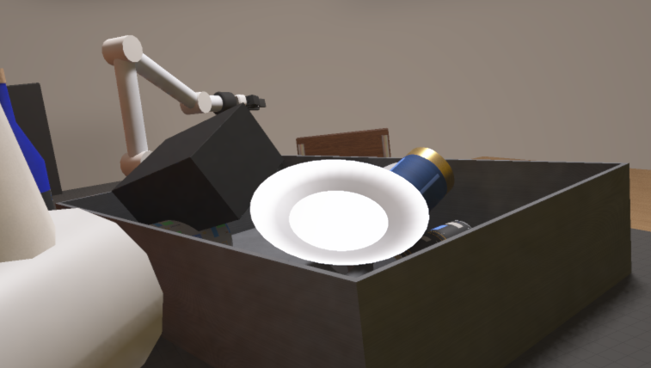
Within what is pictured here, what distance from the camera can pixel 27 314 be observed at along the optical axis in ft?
0.652

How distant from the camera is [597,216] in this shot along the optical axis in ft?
1.800

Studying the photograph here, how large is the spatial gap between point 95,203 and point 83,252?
62.0cm

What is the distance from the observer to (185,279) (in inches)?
20.30

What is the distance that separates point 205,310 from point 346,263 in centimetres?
13.4

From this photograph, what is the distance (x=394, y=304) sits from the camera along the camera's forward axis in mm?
360

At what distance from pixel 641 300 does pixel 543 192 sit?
16.6 centimetres

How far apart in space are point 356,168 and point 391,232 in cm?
10.2

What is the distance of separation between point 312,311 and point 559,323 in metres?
0.259

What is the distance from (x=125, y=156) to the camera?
1177 millimetres

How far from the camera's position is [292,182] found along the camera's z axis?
583mm

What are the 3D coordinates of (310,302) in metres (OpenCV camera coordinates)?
(-0.010, 0.079, 0.375)

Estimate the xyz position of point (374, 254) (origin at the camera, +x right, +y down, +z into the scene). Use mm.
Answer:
(42, 61, 491)

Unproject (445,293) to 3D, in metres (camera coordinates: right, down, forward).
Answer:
(0.083, 0.076, 0.395)

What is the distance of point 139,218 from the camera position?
0.768 meters

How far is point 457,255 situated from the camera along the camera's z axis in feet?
1.319

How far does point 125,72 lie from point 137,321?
3.235 feet

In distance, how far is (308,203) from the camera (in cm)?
56.9
